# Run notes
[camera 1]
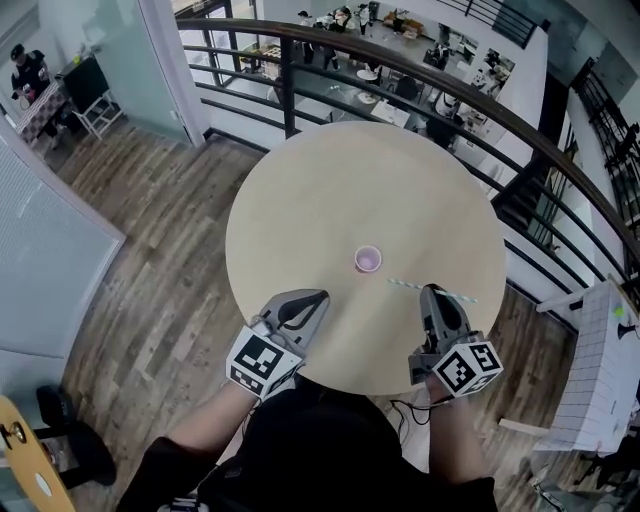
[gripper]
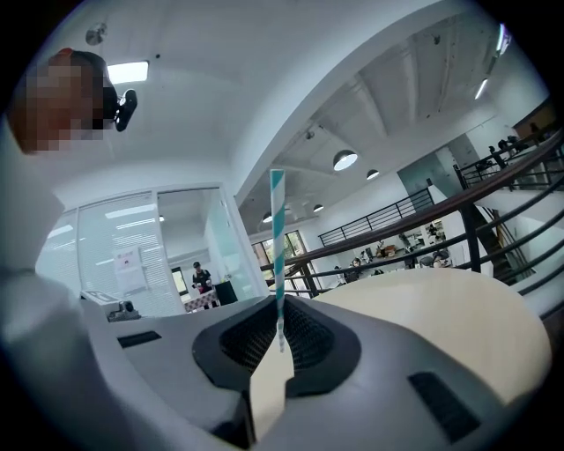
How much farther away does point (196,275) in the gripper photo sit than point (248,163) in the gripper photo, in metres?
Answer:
My estimate is 1.36 m.
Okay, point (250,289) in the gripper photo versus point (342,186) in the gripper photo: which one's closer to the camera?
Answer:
Point (250,289) in the gripper photo is closer to the camera.
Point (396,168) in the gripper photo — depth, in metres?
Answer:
The depth is 4.38 m.
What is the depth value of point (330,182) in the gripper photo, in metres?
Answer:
6.34 m.
